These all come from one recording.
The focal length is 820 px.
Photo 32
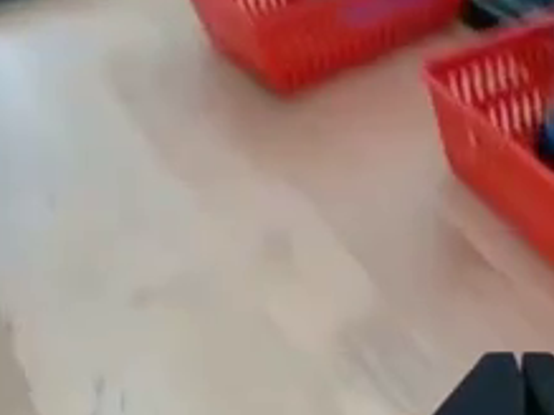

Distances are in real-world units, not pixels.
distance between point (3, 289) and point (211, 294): 3.5 in.
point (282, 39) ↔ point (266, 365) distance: 7.3 in.
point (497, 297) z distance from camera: 13.0 in.
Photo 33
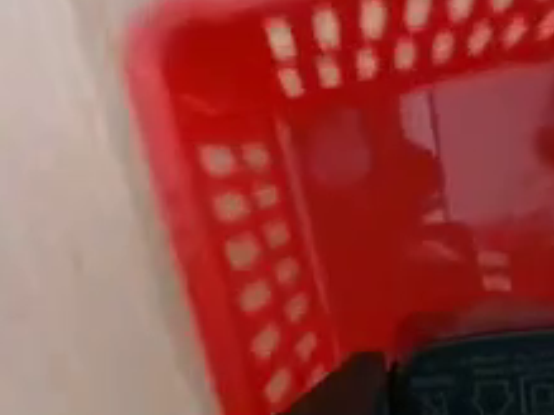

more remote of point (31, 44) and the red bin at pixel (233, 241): Point (31, 44).
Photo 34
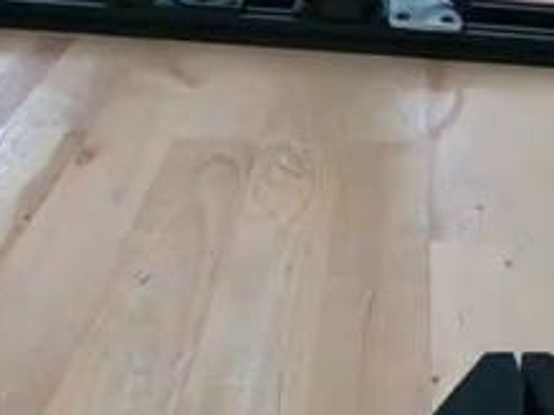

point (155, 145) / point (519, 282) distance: 8.5 in.
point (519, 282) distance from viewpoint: 14.2 in.
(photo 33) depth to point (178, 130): 4.3 in.
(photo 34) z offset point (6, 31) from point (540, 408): 20.5 in.
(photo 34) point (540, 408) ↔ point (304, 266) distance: 11.6 in.
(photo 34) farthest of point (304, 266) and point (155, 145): Point (155, 145).
